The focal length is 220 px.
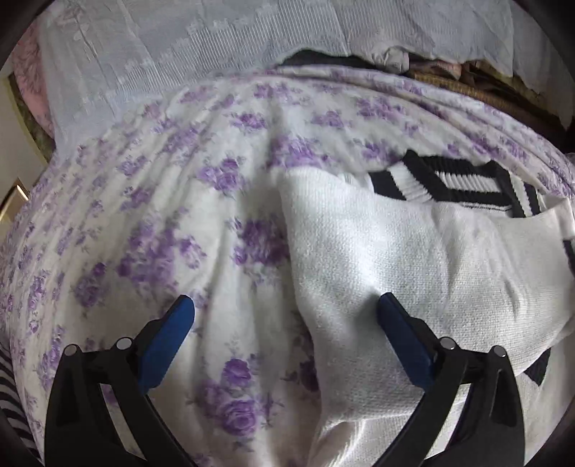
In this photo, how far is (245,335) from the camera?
11.4 cm

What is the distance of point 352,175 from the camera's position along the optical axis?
172mm

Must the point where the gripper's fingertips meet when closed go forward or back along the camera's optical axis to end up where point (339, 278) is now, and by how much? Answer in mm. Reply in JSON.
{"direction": "back", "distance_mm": 24}

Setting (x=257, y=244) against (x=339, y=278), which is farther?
(x=257, y=244)

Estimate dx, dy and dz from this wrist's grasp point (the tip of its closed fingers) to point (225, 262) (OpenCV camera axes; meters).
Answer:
(-0.039, -0.018, 0.012)

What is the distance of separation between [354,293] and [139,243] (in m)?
0.15

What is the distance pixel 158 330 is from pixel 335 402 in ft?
0.28

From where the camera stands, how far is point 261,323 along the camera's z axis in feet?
0.39

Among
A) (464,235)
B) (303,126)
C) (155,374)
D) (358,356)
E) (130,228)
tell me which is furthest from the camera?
(303,126)

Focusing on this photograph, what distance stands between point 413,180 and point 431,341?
0.476 feet

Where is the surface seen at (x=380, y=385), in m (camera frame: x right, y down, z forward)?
(0.043, 0.067, 0.076)

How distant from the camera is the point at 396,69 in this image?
36.3cm

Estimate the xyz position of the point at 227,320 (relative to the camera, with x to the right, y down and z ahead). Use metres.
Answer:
(-0.033, 0.049, 0.119)

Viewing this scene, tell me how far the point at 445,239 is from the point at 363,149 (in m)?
0.13

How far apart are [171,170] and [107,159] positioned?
0.777ft

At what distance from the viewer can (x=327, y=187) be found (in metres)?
0.14

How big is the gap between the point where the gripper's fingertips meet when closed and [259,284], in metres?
0.02

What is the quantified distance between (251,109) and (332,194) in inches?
8.07

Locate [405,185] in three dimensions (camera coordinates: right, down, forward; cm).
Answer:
(10.1, -4.3, 16.3)

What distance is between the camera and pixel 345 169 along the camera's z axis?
19.0 cm

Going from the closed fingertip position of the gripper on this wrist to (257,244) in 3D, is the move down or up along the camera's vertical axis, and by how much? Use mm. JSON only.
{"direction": "up", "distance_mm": 29}

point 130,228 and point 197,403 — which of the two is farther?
point 130,228

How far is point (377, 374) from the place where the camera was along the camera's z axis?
7.9 centimetres

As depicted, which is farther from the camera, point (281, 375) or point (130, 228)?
point (130, 228)

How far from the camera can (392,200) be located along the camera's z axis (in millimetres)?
144

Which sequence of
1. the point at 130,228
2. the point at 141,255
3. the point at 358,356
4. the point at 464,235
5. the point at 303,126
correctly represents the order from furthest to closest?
the point at 303,126 > the point at 130,228 > the point at 141,255 > the point at 464,235 > the point at 358,356

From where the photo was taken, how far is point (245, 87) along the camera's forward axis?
304 millimetres
